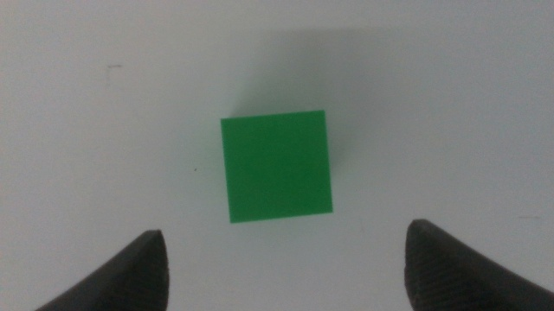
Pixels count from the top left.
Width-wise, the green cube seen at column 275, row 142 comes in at 4.6 cm.
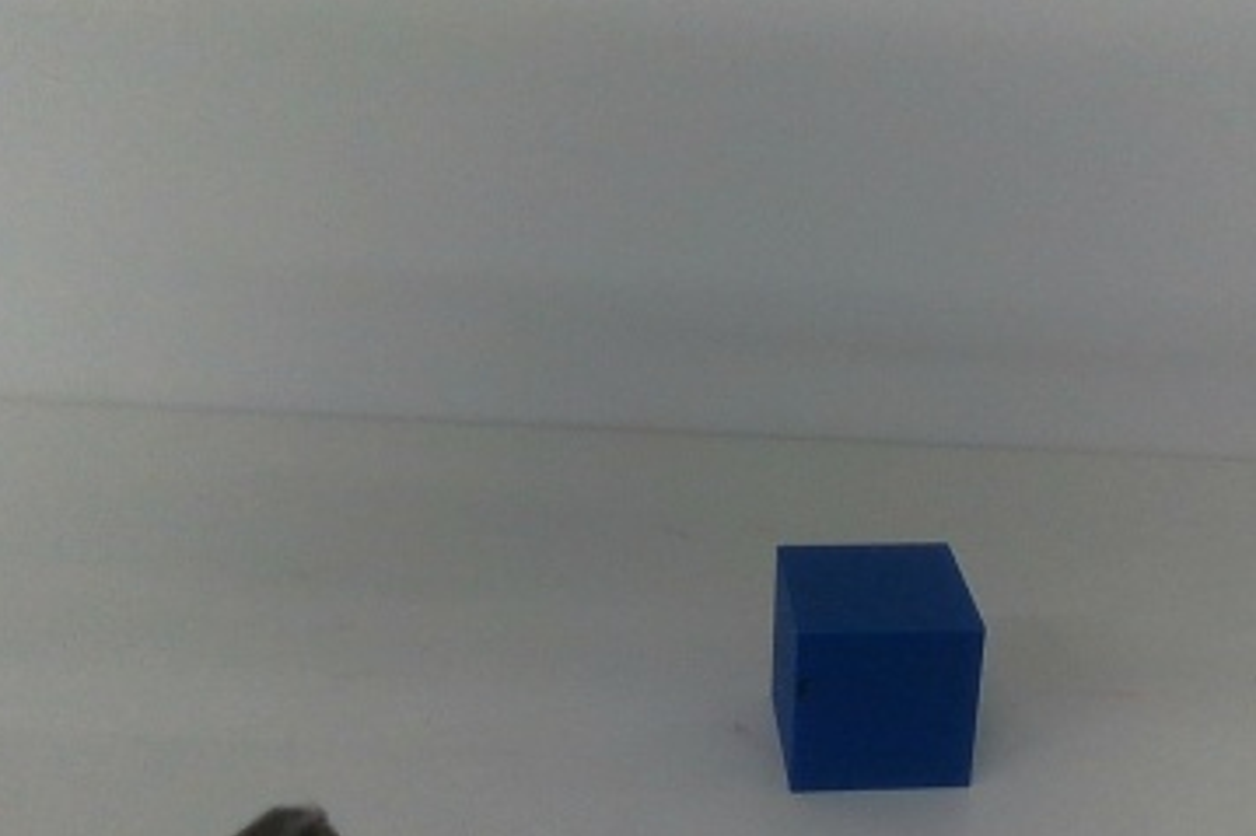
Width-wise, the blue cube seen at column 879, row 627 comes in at 5.5 cm.
